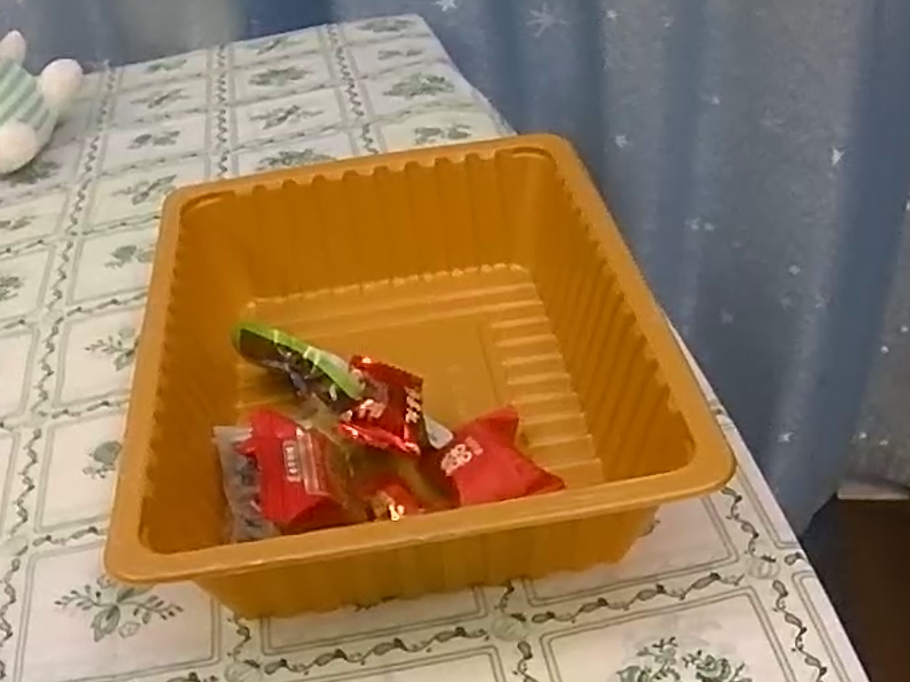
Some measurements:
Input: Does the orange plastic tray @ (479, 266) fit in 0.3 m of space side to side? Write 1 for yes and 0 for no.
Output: 1
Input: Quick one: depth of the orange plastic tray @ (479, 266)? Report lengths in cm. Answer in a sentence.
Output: Along the camera's viewing axis, the orange plastic tray @ (479, 266) is 51.9 cm out.
